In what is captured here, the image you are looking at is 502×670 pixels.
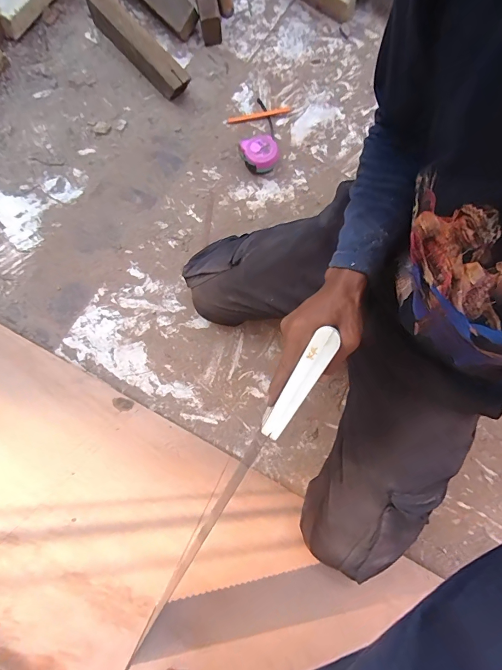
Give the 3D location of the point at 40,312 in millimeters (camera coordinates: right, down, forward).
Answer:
(-451, -47, 791)

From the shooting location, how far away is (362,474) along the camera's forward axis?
52.8cm

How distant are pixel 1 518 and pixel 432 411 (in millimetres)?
561

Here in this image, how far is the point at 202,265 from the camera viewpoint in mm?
703

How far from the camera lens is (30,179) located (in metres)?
0.85

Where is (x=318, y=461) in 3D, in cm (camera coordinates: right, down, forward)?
(13.4, 25.2, 73.7)

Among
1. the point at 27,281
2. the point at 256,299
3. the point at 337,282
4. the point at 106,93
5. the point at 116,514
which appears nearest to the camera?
the point at 337,282

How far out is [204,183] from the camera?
0.85 m

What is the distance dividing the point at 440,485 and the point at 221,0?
1.14m

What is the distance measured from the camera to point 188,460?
66.3 centimetres

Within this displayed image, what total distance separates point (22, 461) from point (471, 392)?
24.45 inches

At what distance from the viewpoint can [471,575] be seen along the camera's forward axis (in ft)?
0.80

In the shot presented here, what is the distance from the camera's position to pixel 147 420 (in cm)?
69.7

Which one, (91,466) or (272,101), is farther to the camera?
(272,101)

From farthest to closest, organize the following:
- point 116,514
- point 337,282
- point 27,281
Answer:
point 27,281, point 116,514, point 337,282

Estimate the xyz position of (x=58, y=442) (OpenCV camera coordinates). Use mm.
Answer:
(-300, 168, 578)

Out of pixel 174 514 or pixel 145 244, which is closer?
pixel 174 514

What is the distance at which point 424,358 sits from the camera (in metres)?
0.49

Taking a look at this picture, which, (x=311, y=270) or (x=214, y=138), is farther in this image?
(x=214, y=138)

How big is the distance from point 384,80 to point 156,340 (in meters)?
0.59

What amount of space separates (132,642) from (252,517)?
247 mm

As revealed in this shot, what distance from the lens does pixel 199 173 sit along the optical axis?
860 millimetres

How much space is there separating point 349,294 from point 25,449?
0.51 meters
